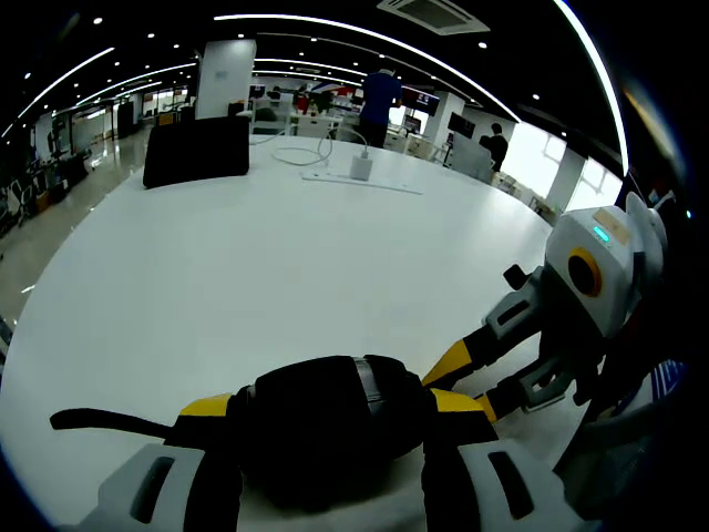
Can you estimate how far the point at <320, 202> is from the point at <305, 181> in inches? No need to be exact. Answer in JSON.
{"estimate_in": 4}
From the camera, how far is the point at <336, 150> in inches? No need to be exact. Answer in JSON.
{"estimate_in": 28}
Is the case at <334, 426> further back in the scene than the point at <320, 202>? Answer in JSON.
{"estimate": false}
Give me the depth of the point at <305, 181>. I need it in inches. No need to be exact. Answer in JSON.
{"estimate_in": 16}
Say whether the point at <449, 216> is located less than 7.7 in from the camera that shot this. Answer in JSON.
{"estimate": false}
Depth estimate for the point at <168, 325>, please. I need it in inches. No need to be exact. Answer in JSON.
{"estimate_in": 6}
How far is the point at <504, 200> from where the picture was taken in inches? No need to be exact. Answer in JSON.
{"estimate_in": 33}
